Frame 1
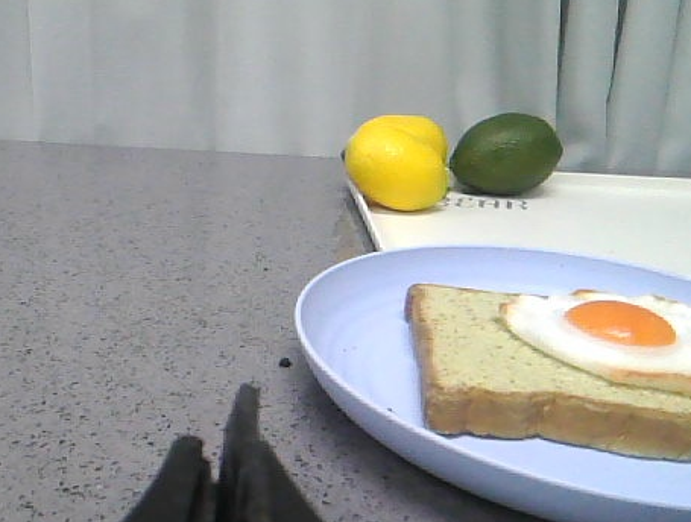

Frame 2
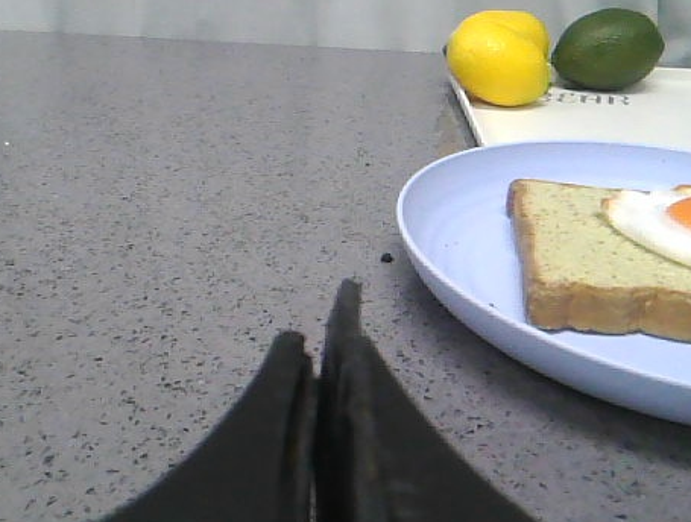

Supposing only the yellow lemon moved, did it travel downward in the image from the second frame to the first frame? yes
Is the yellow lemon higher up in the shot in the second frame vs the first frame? yes
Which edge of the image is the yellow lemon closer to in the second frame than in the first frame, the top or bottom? top
